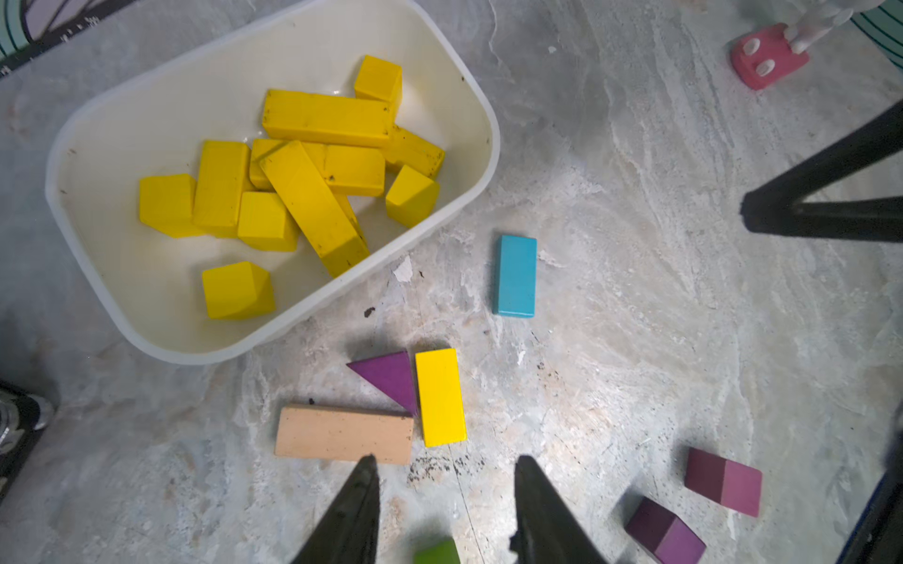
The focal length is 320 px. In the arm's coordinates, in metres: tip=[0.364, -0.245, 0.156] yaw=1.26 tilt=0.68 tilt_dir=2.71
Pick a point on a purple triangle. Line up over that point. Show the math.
Purple triangle: at (389, 379)
Spot straight below the gripper: (428, 403)
Error right in the picture: about -0.027 m
Error up in the picture: about 0.016 m
Picture right, in the arm's axes = (cos(yaw), sin(yaw)) = (cos(1.26), sin(1.26)) = (0.306, 0.952)
Picture up, in the arm's axes = (-sin(yaw), cos(yaw)) = (-0.952, 0.306)
Move = error right * picture right + error up * picture up = -0.027 * (0.306, 0.952) + 0.016 * (-0.952, 0.306) = (-0.023, -0.021) m
Target = tip + move = (0.364, -0.245) + (-0.023, -0.021) = (0.341, -0.266) m
Distance to move = sqrt((-0.023)^2 + (-0.021)^2) = 0.031 m
Lined up before moving (within 0.02 m)? 0.031 >= 0.02, so no
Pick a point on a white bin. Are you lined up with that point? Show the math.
White bin: at (146, 301)
Spot straight below the gripper: (428, 403)
Error right in the picture: about -0.166 m
Error up in the picture: about 0.059 m
Picture right, in the arm's axes = (cos(yaw), sin(yaw)) = (cos(1.26), sin(1.26)) = (0.306, 0.952)
Picture up, in the arm's axes = (-sin(yaw), cos(yaw)) = (-0.952, 0.306)
Move = error right * picture right + error up * picture up = -0.166 * (0.306, 0.952) + 0.059 * (-0.952, 0.306) = (-0.107, -0.140) m
Target = tip + move = (0.364, -0.245) + (-0.107, -0.140) = (0.257, -0.385) m
Distance to move = sqrt((-0.107)^2 + (-0.140)^2) = 0.176 m
Lined up (within 0.02 m)? 0.176 >= 0.02, so no
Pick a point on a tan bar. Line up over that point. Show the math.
Tan bar: at (344, 435)
Spot straight below the gripper: (428, 403)
Error right in the picture: about -0.057 m
Error up in the picture: about -0.019 m
Picture right, in the arm's axes = (cos(yaw), sin(yaw)) = (cos(1.26), sin(1.26)) = (0.306, 0.952)
Picture up, in the arm's axes = (-sin(yaw), cos(yaw)) = (-0.952, 0.306)
Move = error right * picture right + error up * picture up = -0.057 * (0.306, 0.952) + (-0.019) * (-0.952, 0.306) = (0.001, -0.060) m
Target = tip + move = (0.364, -0.245) + (0.001, -0.060) = (0.365, -0.305) m
Distance to move = sqrt(0.001^2 + (-0.060)^2) = 0.060 m
Lined up before moving (within 0.02 m)? 0.060 >= 0.02, so no
